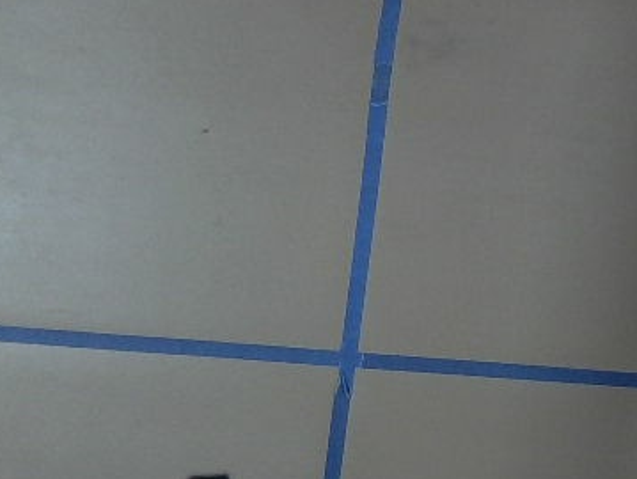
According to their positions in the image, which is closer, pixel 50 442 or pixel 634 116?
pixel 634 116

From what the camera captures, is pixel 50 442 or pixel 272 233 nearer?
pixel 272 233

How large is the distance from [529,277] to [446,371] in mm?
77

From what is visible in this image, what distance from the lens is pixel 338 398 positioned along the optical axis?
510mm

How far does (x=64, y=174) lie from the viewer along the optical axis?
47.2cm

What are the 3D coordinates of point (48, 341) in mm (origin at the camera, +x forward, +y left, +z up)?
(501, 154, -58)

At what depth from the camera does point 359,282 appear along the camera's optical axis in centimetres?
48.9

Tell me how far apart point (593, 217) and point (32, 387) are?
344mm

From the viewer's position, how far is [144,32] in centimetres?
44.9

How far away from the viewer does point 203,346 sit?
50.1 cm

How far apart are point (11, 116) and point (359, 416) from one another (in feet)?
0.862

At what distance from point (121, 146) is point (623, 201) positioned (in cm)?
28.9

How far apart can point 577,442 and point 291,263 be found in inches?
8.52

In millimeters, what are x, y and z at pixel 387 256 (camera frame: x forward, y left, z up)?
(484, -41, -10)

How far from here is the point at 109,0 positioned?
0.444 metres

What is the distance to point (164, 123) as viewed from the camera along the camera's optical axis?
0.463 metres

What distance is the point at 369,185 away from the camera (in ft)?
1.547

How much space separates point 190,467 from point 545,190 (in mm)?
272

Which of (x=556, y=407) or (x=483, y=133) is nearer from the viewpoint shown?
(x=483, y=133)

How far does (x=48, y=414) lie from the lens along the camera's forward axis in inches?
20.24

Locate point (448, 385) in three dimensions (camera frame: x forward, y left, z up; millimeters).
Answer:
(508, -80, -90)
